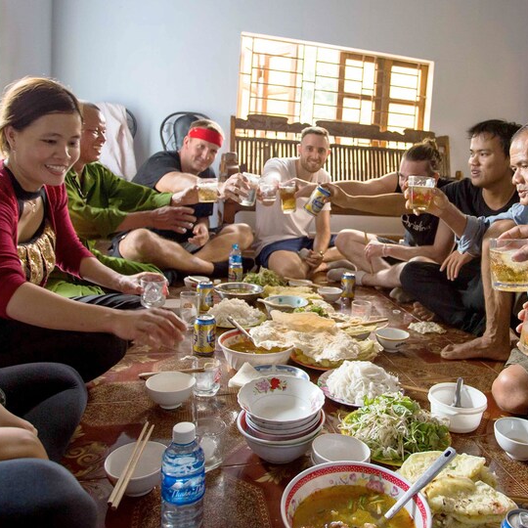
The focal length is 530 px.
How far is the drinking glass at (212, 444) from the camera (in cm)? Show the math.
Endpoints: (206, 417), (216, 468)
Real size ≈ 17.2 cm
Size in pixels = √((216 - 206)² + (468 - 417)²) = 52 px
Depth = focal length · real size / size in pixels = 530 · 17.2 / 52 = 175.3 cm
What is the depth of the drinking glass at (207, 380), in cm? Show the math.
Endpoints: (211, 359), (211, 397)
Real size ≈ 15.3 cm
Size in pixels = 397 - 359 = 38 px
Depth = focal length · real size / size in pixels = 530 · 15.3 / 38 = 213.4 cm
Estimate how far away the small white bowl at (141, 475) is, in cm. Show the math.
Endpoints: (103, 468), (161, 468)
Real size ≈ 17.1 cm
Size in pixels = 161 - 103 = 58 px
Depth = focal length · real size / size in pixels = 530 · 17.1 / 58 = 156.3 cm
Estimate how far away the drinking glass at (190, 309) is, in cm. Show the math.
Endpoints: (188, 290), (188, 328)
Real size ≈ 21.6 cm
Size in pixels = 328 - 290 = 38 px
Depth = focal length · real size / size in pixels = 530 · 21.6 / 38 = 301.3 cm
